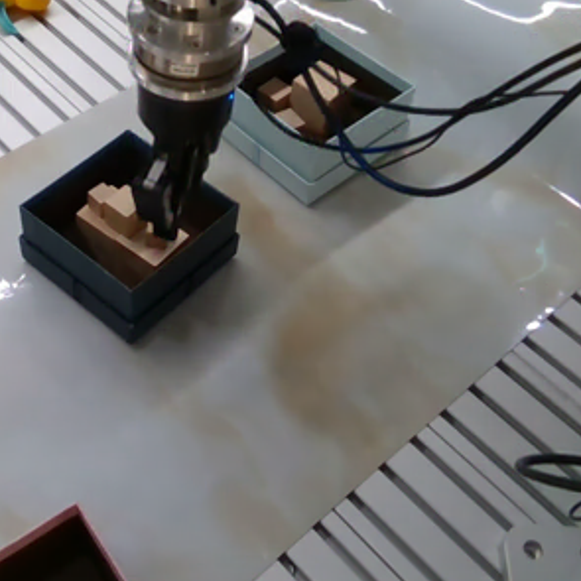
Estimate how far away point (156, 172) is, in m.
0.690
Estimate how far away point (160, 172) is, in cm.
69.4
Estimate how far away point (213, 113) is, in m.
0.671
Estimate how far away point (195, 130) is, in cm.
67.8
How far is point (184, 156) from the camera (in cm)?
71.3
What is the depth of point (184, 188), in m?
0.728
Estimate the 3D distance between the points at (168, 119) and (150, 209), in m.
0.087
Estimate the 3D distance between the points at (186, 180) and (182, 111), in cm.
7.6
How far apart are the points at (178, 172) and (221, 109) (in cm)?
7.2
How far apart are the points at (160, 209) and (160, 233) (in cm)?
6.4
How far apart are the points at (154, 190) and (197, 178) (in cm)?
11.6
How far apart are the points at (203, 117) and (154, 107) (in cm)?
3.7
